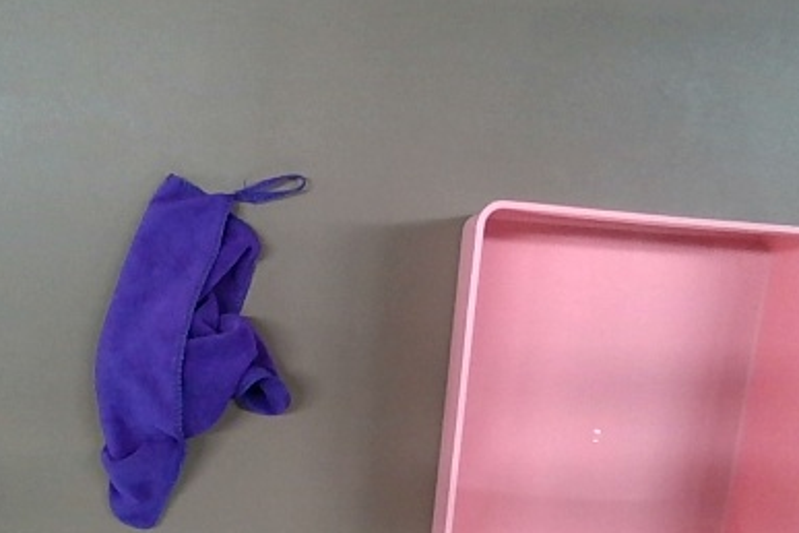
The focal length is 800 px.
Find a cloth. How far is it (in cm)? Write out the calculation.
Location: (178, 354)
Opposite edges: (100, 344), (269, 355)
Apparent span = √((269 − 100)² + (355 − 344)²) = 169 px
Physical span ≈ 11.3 cm
Distance from the camera = focal length × physical span / apparent span = 800 × 11.3 / 169 = 53.5 cm
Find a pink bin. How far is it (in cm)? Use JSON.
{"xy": [651, 383], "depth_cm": 57.3}
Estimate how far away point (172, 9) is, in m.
0.52
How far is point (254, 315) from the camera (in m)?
0.56
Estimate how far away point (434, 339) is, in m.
0.57
